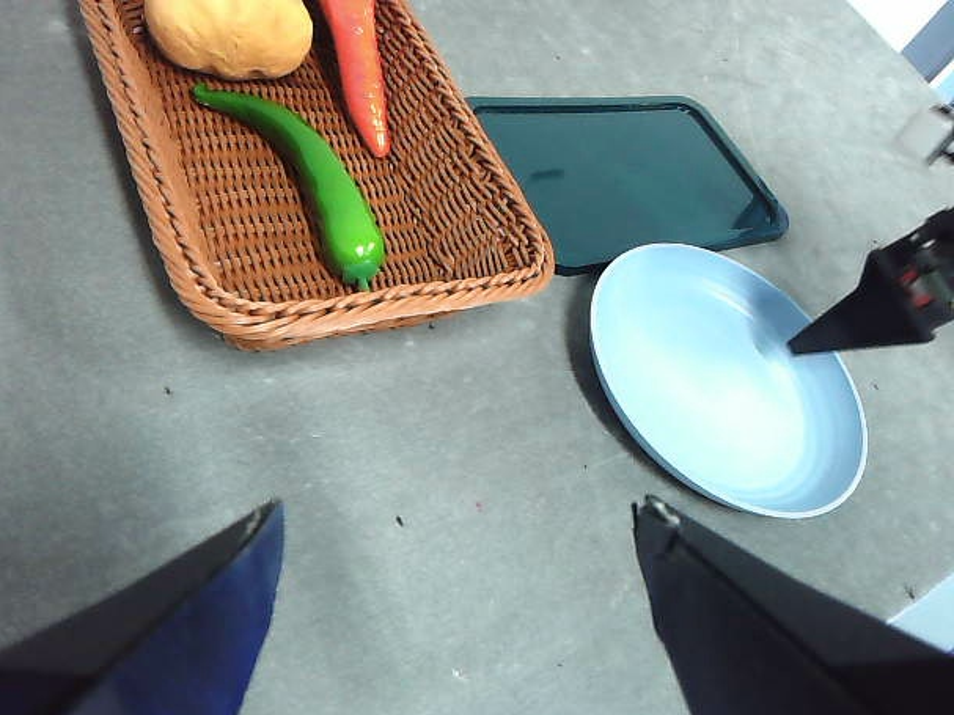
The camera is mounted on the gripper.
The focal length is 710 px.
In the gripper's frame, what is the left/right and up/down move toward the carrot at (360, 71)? 63 mm to the left and 94 mm up.
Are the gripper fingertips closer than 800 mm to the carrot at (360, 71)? Yep.
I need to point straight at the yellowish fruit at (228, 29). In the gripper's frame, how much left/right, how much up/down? 131 mm to the left and 114 mm up.
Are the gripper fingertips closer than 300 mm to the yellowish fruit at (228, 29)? Nope.
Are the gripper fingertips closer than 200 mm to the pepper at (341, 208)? Nope.
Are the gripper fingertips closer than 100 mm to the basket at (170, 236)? Nope.
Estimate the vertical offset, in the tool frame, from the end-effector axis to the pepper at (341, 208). 24 mm up.
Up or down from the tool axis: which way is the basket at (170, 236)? Up.
